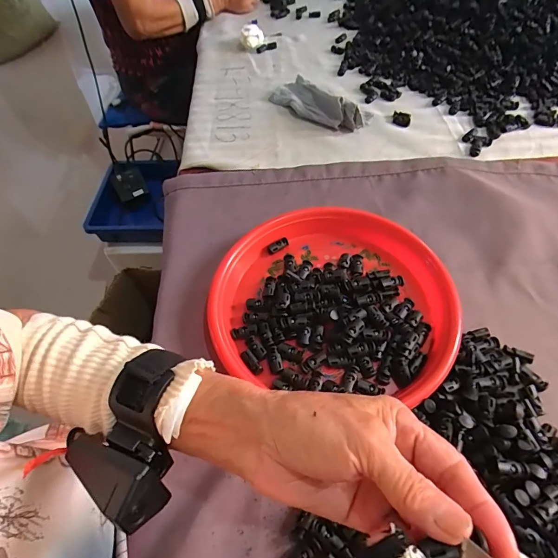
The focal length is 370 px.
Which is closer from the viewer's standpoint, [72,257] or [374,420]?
[374,420]

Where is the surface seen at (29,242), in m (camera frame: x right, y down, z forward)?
(-1.258, -0.184, 1.875)

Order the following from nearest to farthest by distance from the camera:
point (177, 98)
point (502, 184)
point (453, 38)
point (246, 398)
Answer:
point (246, 398) < point (502, 184) < point (453, 38) < point (177, 98)

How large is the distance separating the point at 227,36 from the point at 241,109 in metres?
0.295

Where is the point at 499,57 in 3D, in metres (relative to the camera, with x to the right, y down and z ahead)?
(0.386, -0.388, 0.650)

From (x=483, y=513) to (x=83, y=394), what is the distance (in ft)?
0.771

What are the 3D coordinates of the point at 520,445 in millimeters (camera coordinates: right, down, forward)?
(197, 136, 303)

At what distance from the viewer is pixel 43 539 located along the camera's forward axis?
0.256 metres

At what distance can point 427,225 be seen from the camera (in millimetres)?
482

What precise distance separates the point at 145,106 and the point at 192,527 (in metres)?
1.016

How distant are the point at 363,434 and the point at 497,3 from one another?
823 mm

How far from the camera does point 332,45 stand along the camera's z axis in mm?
754

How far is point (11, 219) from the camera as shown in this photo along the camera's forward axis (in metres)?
1.755

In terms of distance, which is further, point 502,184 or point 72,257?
point 72,257

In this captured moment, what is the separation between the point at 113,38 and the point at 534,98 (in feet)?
3.173

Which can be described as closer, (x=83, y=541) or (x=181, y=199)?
(x=83, y=541)

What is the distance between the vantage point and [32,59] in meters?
1.868

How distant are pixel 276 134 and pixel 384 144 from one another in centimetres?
17.2

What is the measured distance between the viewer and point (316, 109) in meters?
0.613

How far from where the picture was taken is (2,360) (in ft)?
0.763

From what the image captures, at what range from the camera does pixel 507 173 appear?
0.517m

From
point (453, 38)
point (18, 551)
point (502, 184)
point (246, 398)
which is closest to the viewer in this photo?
point (246, 398)

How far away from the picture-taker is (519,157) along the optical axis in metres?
0.545
